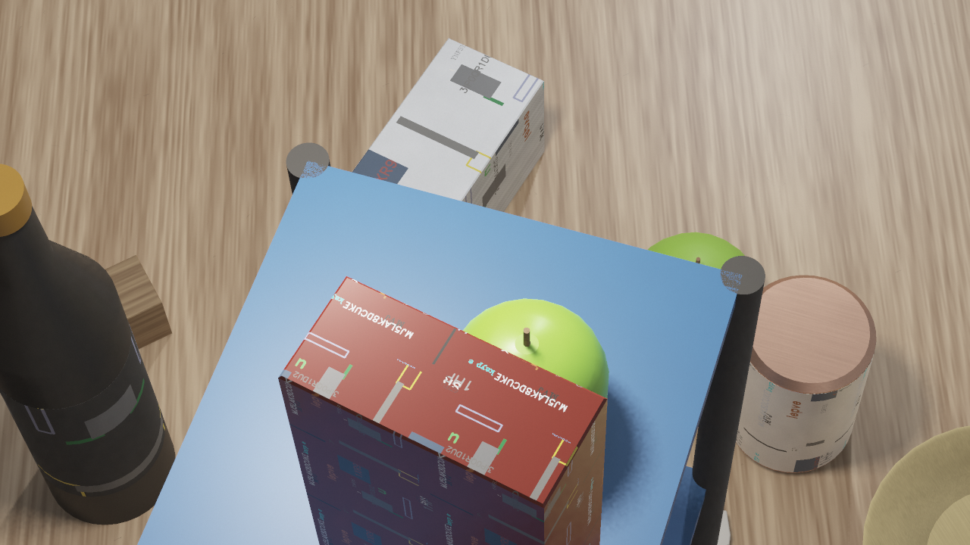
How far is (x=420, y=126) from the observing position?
1.231 meters

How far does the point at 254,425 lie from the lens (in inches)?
31.10

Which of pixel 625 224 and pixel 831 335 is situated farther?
pixel 625 224

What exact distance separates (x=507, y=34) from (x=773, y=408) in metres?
0.360

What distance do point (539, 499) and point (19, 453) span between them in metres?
0.713

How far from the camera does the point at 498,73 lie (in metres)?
1.250

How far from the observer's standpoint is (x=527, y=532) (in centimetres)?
58.7

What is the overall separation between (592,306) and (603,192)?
490 millimetres

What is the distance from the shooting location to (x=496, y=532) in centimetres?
59.9

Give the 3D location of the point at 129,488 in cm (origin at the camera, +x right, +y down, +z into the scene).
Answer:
(-20.2, 12.3, 116.1)

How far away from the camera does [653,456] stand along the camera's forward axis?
0.779m

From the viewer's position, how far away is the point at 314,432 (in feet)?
1.999

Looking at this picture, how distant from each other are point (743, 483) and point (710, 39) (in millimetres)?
322

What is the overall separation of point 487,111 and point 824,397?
0.908ft

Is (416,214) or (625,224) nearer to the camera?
(416,214)

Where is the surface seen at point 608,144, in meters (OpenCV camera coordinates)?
(0.080, -0.082, 1.315)

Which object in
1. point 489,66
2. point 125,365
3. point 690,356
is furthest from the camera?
point 489,66

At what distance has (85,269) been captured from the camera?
1.031m

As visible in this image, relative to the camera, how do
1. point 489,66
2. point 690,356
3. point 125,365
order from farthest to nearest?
point 489,66
point 125,365
point 690,356

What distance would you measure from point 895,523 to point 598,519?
554mm

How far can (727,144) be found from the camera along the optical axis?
131.3 centimetres

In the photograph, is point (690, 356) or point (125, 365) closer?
point (690, 356)

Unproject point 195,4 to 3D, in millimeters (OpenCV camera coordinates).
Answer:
(-196, -181, 1382)
